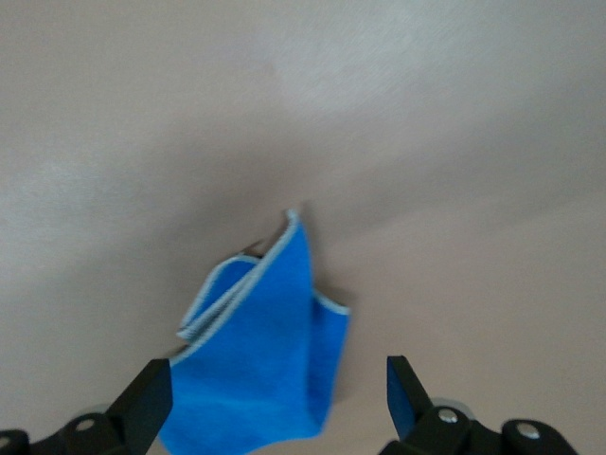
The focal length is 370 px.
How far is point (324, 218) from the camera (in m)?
0.26
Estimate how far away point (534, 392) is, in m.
0.31
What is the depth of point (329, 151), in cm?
24.4
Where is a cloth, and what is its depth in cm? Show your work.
Position in the image: (253, 374)
Edges: (182, 322), (339, 355)
Size in the image = √((339 - 182)² + (355 - 322)²) = 160 px
Actual size ≈ 12.3 cm
Distance = focal length · actual size / size in the image = 370 · 12.3 / 160 = 28.4 cm
